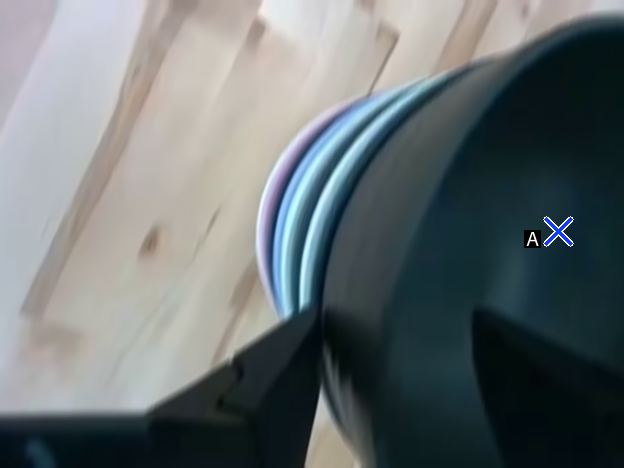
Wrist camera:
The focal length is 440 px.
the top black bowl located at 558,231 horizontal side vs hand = right
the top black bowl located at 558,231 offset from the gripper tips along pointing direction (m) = 0.07
